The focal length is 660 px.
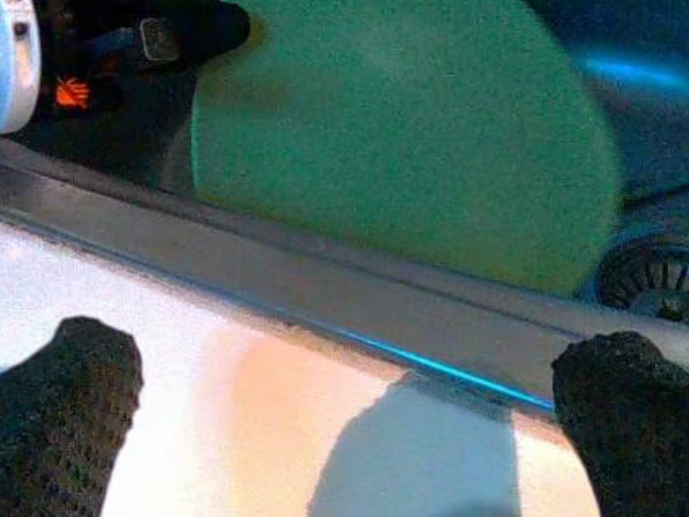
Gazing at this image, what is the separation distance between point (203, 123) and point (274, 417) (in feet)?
0.611

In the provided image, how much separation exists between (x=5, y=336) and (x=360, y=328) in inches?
3.54

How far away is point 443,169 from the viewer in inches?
12.41

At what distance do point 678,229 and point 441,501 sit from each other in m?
0.321

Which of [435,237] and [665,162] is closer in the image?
[435,237]

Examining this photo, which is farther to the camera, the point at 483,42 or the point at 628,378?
the point at 483,42

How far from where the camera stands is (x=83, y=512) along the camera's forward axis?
79 mm

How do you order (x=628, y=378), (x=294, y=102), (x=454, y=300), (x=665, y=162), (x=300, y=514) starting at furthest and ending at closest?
(x=665, y=162), (x=294, y=102), (x=454, y=300), (x=300, y=514), (x=628, y=378)

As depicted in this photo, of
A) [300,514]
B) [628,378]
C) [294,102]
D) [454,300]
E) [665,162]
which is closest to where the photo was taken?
[628,378]

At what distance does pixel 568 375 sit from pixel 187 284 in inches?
3.72

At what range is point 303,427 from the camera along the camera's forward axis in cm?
13.3

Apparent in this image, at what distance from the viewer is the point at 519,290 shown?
0.150 m

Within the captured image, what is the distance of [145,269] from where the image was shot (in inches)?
6.50

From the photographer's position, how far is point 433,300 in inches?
5.83

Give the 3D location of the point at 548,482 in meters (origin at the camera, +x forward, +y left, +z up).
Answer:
(0.119, -0.037, -0.041)

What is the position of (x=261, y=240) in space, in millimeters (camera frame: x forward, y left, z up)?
(168, 22, 5)

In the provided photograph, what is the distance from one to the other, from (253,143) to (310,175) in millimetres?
29

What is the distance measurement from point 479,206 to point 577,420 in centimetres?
22.3

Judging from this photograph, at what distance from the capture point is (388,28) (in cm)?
31.6

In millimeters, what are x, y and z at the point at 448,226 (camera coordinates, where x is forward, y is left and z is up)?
(310, -47, 15)

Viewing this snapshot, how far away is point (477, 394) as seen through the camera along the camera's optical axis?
0.133 m

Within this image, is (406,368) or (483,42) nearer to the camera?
(406,368)

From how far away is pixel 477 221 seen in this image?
31.4cm
